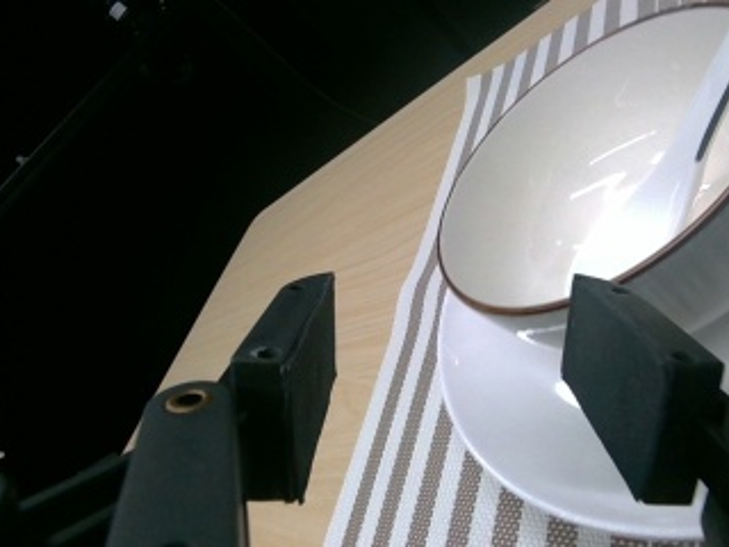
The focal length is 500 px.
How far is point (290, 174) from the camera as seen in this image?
5.415ft

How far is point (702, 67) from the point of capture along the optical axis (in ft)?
0.480

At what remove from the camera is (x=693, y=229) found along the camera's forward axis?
0.101 m

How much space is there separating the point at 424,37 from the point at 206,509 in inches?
64.91

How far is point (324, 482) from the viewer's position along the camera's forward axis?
28.0 cm

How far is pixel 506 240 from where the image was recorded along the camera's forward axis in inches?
7.29

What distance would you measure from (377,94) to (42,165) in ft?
3.086

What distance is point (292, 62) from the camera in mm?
1548

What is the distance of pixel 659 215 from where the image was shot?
145 mm

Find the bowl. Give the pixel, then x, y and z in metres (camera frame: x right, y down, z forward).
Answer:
[604,172], at (0.091, -0.038, 0.179)

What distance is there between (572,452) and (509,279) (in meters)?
0.062

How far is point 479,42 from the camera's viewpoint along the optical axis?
60.34 inches

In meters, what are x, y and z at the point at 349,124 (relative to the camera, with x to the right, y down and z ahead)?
(-0.046, -0.497, 1.657)

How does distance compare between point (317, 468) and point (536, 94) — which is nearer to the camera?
point (536, 94)

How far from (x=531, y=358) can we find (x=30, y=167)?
1.294 meters

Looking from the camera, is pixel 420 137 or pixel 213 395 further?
pixel 420 137

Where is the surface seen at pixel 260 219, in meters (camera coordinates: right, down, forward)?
(-0.160, -0.084, 0.790)

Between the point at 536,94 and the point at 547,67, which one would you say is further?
the point at 547,67
